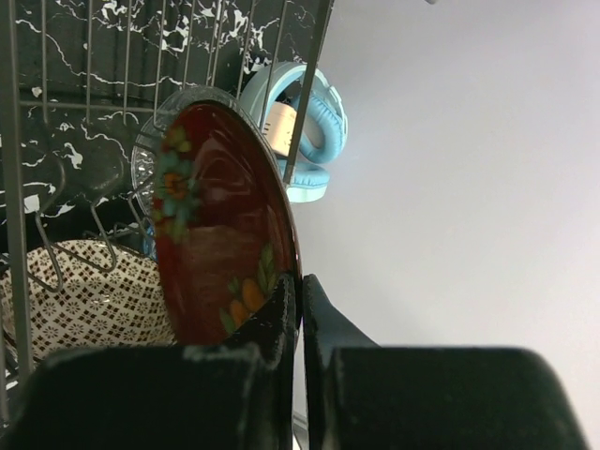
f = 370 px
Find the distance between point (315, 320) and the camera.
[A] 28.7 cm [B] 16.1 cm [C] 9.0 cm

[C]

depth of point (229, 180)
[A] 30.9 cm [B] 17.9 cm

[B]

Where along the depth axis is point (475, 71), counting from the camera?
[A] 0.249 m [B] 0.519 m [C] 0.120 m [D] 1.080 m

[B]

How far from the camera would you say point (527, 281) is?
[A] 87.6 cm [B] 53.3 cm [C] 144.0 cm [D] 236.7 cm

[B]

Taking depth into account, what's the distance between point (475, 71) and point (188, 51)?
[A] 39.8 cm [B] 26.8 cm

[A]

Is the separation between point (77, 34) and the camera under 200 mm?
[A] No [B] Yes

[A]

